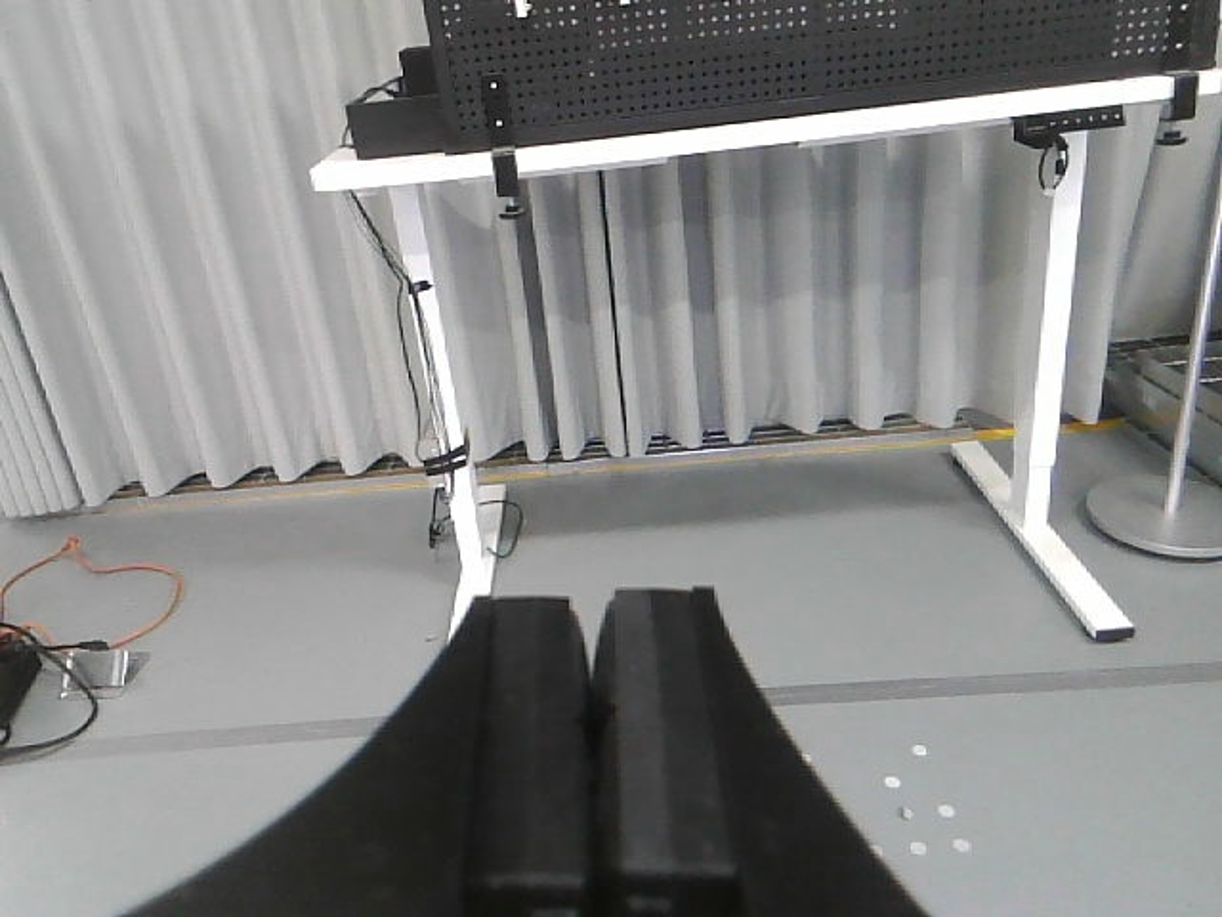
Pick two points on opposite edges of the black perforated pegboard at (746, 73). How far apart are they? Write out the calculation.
True size ≈ 89.8 cm
Edge pixels: (440, 73), (1148, 73)
Size in the image = 1148 - 440 = 708 px
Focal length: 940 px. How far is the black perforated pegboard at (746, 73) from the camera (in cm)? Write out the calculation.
Depth = focal length * true size / size in the image = 940 * 89.8 / 708 = 119.2 cm
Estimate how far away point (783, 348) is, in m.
2.111
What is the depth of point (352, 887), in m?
0.064
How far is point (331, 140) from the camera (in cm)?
193.8
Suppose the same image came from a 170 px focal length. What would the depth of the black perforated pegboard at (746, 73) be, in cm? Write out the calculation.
Depth = focal length * true size / size in the image = 170 * 89.8 / 708 = 21.6 cm
